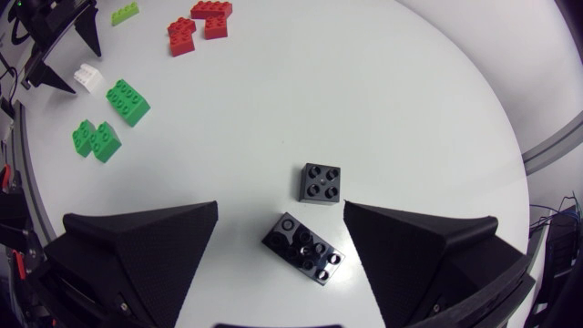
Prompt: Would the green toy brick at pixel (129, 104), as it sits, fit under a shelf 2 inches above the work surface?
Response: Yes.

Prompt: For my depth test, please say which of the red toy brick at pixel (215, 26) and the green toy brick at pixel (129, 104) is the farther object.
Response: red toy brick

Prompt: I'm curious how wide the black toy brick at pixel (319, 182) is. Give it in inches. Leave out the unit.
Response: 1.3

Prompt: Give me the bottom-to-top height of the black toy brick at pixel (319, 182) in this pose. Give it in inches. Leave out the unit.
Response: 0.9

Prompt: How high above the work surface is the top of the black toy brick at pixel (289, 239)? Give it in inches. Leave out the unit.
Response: 0.9

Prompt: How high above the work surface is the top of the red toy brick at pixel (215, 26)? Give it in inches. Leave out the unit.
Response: 0.9

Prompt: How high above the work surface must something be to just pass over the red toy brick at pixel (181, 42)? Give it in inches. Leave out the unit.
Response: 0.9

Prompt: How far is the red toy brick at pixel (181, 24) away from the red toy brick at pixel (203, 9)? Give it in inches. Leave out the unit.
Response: 2.0

